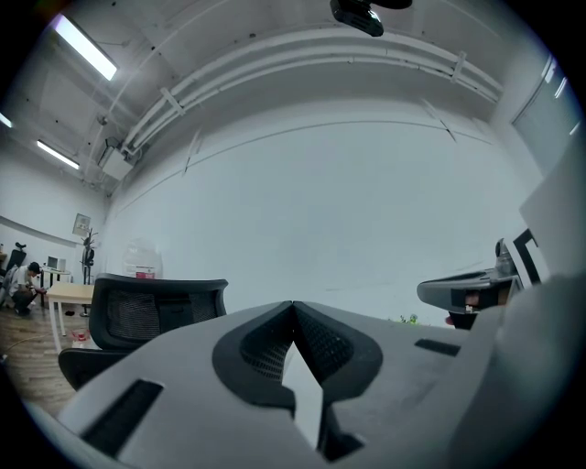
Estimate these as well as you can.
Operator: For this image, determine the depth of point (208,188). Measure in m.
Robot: The depth is 0.974 meters.
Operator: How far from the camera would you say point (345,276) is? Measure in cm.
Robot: The depth is 60.1 centimeters.
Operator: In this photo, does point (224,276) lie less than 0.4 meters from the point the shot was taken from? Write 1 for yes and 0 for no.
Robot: 0
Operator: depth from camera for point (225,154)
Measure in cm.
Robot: I'd estimate 103.9 centimeters.
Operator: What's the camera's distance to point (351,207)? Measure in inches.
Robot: 26.6 inches, roughly.
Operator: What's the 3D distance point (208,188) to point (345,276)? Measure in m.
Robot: Just about 1.133 meters.
